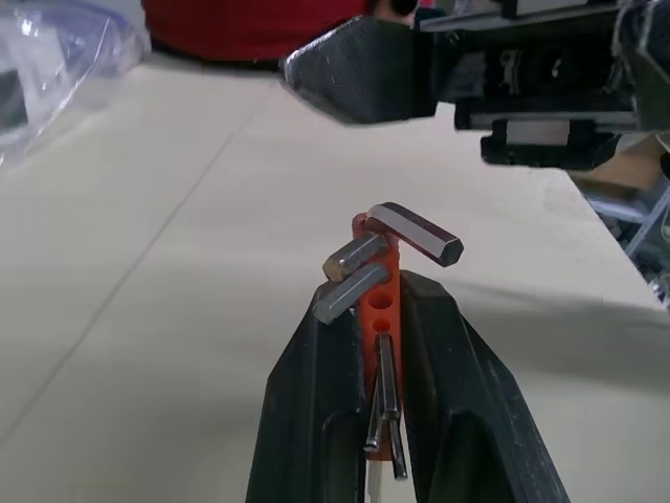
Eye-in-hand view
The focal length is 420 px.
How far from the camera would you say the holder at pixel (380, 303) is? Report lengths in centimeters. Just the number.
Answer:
8.0
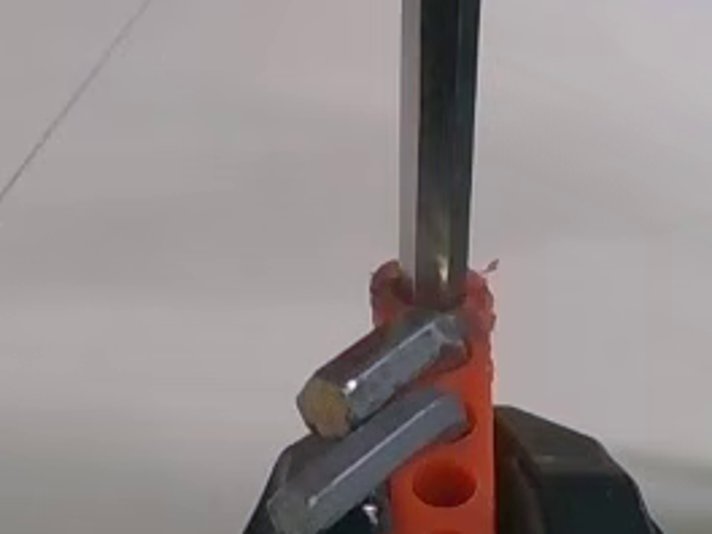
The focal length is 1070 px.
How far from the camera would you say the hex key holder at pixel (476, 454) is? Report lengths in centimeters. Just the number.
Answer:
7.9
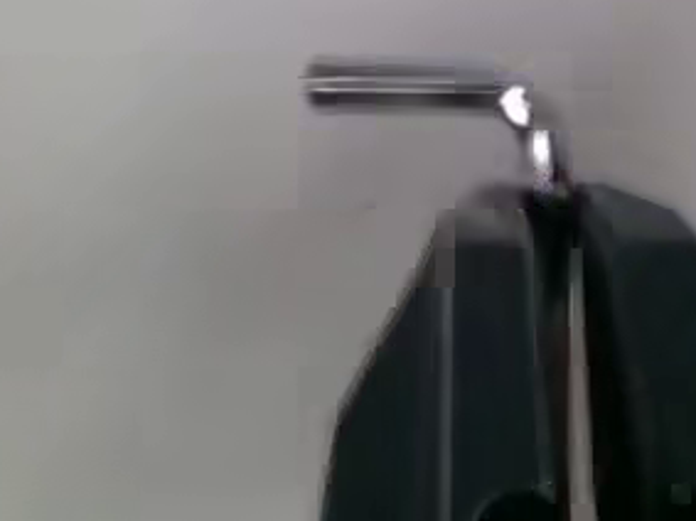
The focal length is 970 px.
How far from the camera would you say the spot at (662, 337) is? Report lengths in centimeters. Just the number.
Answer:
6.9
